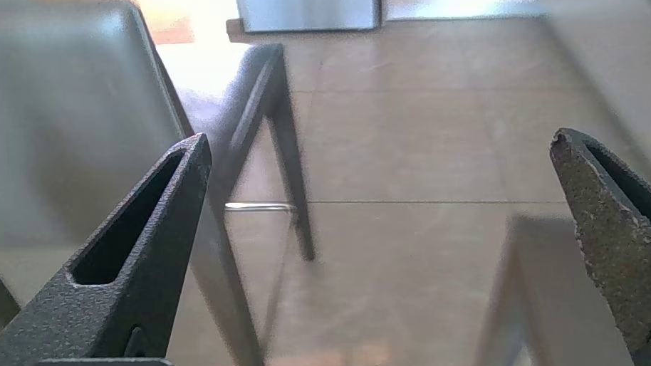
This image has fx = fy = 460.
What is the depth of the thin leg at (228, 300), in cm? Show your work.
Physical size ~ 4.3 cm
Opposite edges: (208, 307), (245, 296)
Size in pixels = sqrt((245 - 208)**2 + (307 - 296)**2) = 39 px
Distance = focal length * physical size / size in pixels = 460 * 4.3 / 39 = 50.7 cm
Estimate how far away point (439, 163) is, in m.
1.345
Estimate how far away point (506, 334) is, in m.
0.492
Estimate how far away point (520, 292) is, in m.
0.383
